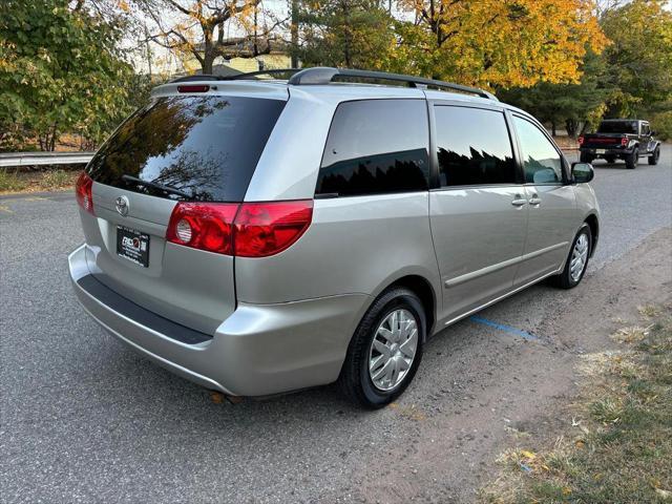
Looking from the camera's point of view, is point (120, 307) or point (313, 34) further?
point (313, 34)

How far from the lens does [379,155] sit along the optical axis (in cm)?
290

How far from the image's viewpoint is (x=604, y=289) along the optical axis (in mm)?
5512

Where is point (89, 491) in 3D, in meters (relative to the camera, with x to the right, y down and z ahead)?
(-1.07, 1.04, 2.35)

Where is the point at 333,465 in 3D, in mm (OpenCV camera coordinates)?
(-13, 1036, 2619)

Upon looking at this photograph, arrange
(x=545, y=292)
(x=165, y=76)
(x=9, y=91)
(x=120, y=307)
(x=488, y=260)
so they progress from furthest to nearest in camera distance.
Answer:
(x=165, y=76) → (x=9, y=91) → (x=545, y=292) → (x=488, y=260) → (x=120, y=307)

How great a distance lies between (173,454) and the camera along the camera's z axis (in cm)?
263

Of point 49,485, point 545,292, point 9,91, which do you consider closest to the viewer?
point 49,485

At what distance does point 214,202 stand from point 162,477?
128cm

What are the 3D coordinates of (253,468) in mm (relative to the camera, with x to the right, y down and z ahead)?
(-392, 1031, 2568)

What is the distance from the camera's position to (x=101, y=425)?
2809 mm

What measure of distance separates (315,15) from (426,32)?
346 centimetres

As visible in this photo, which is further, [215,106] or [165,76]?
[165,76]

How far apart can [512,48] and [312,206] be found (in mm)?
14319

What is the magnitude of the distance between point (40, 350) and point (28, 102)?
333 inches

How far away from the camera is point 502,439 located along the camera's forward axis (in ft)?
9.45

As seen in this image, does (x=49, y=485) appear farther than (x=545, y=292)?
No

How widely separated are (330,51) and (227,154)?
1577cm

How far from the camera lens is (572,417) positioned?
310 centimetres

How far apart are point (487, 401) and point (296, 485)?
1375mm

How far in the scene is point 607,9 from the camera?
35938mm

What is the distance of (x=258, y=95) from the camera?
263cm

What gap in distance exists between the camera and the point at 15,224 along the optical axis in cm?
688
